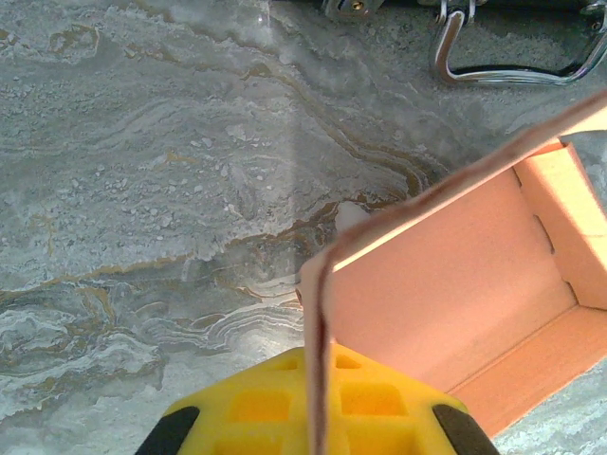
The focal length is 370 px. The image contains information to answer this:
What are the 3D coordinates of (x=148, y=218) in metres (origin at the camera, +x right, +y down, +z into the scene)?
(-0.080, -0.005, 0.185)

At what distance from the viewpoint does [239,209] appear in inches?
7.63

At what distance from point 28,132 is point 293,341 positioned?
0.166 m

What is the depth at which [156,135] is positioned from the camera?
18.3cm

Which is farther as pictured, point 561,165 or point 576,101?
point 576,101

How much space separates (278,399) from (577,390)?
263mm

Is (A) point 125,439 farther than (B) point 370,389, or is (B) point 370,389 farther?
(A) point 125,439

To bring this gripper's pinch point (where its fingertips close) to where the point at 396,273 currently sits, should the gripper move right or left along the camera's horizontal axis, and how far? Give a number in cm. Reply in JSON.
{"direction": "right", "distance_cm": 4.8}

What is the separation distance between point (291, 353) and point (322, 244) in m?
0.120

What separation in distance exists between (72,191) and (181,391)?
114 millimetres

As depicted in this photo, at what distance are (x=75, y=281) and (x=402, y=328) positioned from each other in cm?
17.2

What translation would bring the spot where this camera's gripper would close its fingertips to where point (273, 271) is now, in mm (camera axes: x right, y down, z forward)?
(-20, -12, 106)

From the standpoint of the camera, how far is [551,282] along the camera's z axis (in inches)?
8.76

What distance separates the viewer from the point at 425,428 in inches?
2.21

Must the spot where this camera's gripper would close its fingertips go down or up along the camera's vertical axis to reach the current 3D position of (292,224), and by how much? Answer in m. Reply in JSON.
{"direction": "up", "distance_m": 0.037}

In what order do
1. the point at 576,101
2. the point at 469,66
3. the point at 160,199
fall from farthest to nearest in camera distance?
1. the point at 576,101
2. the point at 469,66
3. the point at 160,199

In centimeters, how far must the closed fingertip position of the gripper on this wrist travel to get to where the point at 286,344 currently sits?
11.5

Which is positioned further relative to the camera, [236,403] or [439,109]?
[439,109]

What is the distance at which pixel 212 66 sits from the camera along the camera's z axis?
0.187 metres

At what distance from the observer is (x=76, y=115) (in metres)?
0.176

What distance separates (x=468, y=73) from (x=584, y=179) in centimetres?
8.2

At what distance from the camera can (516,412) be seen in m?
0.185

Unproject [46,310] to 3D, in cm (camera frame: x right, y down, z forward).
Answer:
(-12.7, 4.0, 17.8)

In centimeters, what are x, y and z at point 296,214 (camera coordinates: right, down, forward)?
(-0.6, -0.7, 20.0)

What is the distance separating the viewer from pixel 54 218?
0.177 metres

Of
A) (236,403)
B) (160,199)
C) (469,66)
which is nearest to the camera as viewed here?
(236,403)

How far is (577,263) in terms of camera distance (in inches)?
8.26
